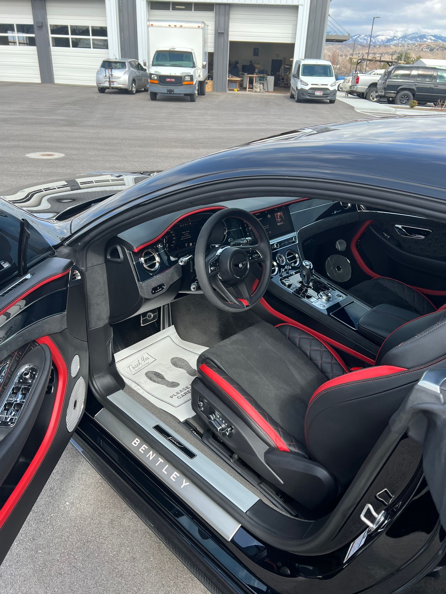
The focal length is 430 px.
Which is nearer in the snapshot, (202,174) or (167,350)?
(202,174)

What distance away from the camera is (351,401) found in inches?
51.5

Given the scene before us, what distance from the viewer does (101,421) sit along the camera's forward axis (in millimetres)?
2107

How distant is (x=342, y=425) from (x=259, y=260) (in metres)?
1.17

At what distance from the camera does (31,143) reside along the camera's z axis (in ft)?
31.2

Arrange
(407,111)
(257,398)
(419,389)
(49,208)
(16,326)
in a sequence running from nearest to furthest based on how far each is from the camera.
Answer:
1. (419,389)
2. (16,326)
3. (257,398)
4. (49,208)
5. (407,111)

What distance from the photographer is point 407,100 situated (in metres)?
19.7

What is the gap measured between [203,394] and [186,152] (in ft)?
25.2

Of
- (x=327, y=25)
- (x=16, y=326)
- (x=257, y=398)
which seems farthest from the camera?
(x=327, y=25)

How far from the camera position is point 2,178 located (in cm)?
677

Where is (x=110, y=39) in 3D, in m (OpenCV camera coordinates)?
(-6.03, -13.87, 23.12)

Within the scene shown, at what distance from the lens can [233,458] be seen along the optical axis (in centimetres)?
205

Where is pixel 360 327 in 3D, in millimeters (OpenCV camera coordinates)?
(819, 184, 2561)

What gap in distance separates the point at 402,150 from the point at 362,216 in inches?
72.4

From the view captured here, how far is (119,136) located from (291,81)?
1391 centimetres

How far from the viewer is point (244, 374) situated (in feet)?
7.07

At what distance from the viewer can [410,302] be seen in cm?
296

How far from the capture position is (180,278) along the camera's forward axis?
2635mm

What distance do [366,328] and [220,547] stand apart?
1.46m

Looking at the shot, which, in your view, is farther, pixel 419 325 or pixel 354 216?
pixel 354 216

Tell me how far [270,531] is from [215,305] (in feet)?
3.27

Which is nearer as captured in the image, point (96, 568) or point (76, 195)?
point (96, 568)

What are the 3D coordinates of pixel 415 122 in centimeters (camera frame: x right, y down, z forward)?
(83, -75, 186)
